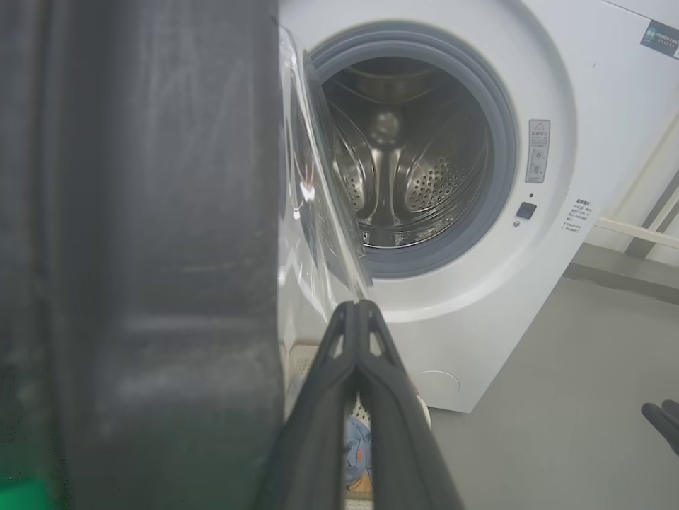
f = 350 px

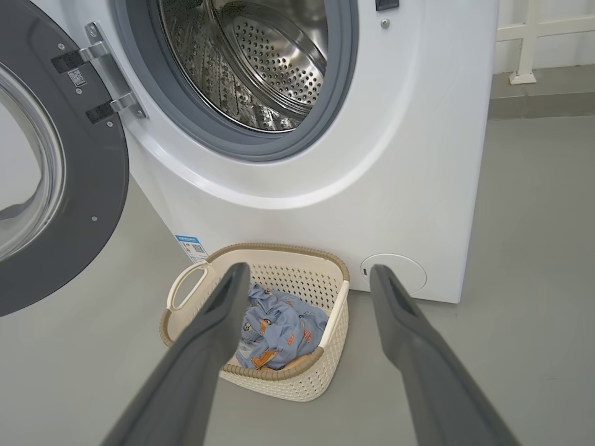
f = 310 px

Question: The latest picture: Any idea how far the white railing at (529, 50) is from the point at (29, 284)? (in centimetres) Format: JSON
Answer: {"answer_cm": 128.7}

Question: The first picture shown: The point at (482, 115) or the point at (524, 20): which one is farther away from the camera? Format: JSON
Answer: {"answer": "point at (482, 115)"}

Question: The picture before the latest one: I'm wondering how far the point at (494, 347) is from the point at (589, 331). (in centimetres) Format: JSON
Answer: {"answer_cm": 67.0}

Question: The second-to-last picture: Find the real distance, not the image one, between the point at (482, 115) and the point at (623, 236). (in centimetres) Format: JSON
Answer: {"answer_cm": 137.6}

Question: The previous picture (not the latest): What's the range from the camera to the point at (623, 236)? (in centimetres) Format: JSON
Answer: {"answer_cm": 134.6}

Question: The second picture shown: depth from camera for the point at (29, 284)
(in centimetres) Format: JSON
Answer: {"answer_cm": 44.7}

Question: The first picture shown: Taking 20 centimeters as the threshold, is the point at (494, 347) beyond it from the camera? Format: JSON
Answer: {"answer": true}

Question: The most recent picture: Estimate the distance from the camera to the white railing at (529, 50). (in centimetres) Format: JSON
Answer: {"answer_cm": 84.6}

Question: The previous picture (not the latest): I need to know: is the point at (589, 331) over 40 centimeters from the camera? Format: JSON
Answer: {"answer": true}

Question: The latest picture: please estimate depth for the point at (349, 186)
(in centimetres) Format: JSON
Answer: {"answer_cm": 40.4}

